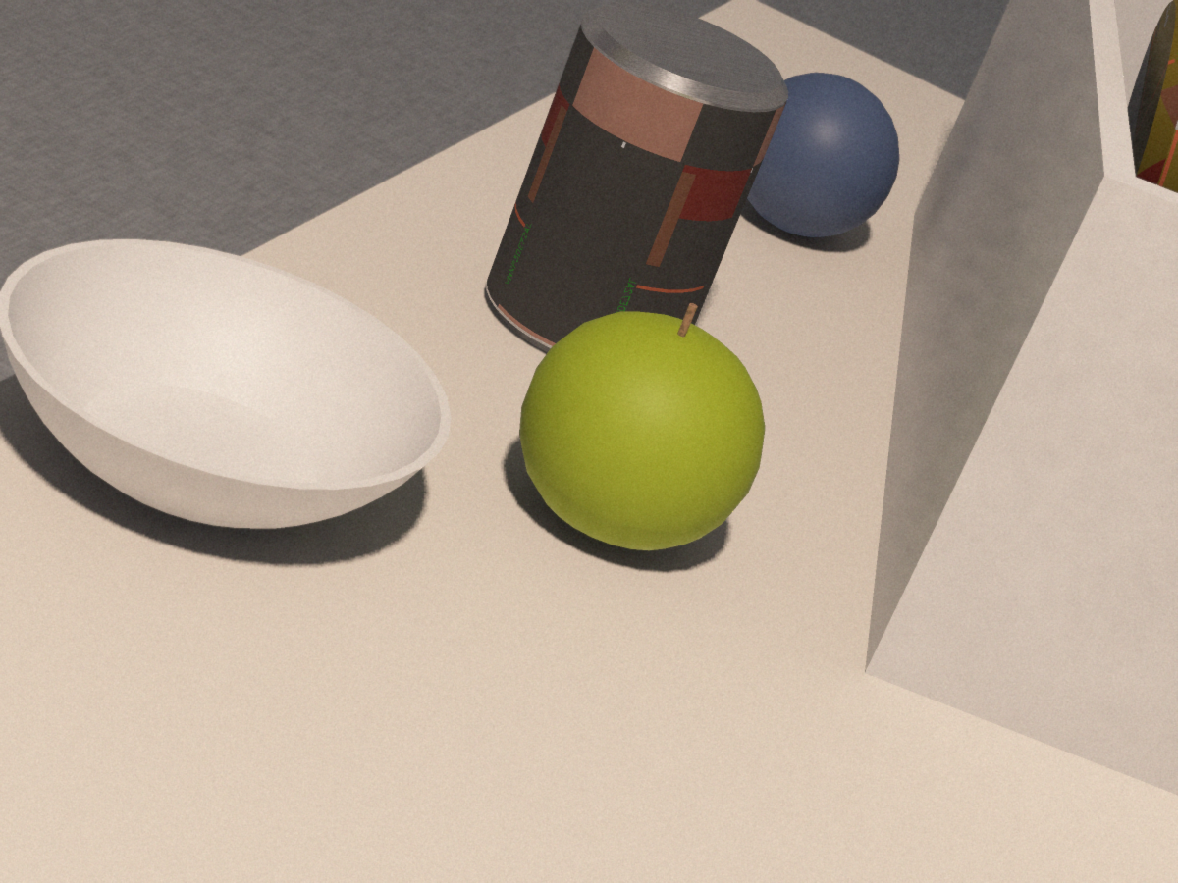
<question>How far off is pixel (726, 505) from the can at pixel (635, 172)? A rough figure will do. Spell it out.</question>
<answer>fourteen centimetres</answer>
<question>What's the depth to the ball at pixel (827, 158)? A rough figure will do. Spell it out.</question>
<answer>one hundred one centimetres</answer>
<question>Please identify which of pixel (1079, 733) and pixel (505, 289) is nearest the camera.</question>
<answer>pixel (1079, 733)</answer>
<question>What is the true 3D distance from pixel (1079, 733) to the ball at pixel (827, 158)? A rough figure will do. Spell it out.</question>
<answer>thirty-two centimetres</answer>
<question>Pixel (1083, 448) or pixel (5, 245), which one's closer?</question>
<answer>pixel (1083, 448)</answer>
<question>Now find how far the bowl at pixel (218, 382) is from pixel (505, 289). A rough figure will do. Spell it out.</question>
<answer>fourteen centimetres</answer>
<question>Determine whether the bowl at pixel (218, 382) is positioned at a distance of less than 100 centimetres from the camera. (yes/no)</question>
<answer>yes</answer>
